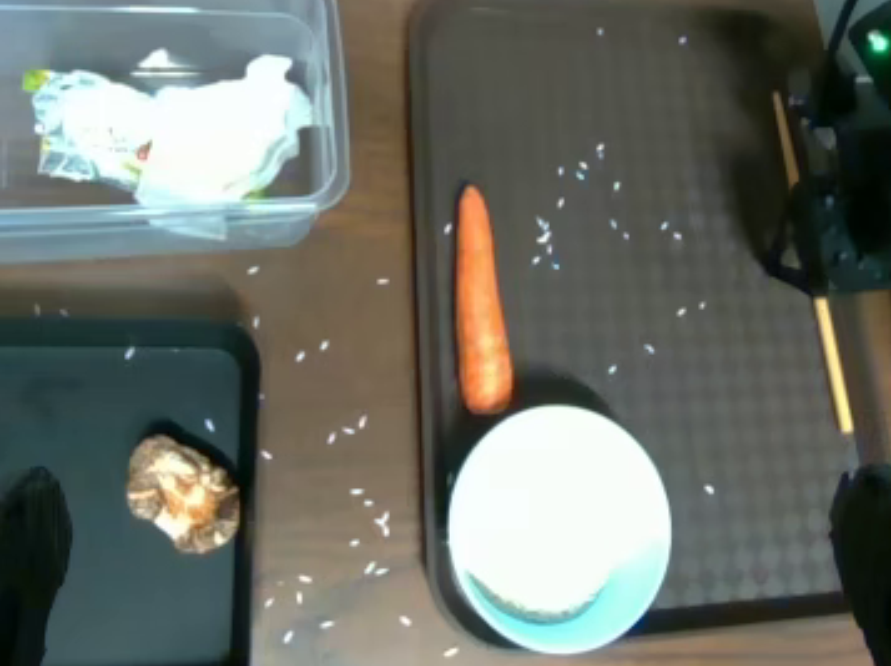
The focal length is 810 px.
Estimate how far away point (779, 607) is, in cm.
47.3
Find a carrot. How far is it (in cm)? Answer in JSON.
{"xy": [480, 315], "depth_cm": 46.4}
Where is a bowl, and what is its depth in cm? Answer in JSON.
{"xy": [557, 497], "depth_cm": 44.5}
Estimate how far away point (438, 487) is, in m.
0.45
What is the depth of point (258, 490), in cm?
43.3
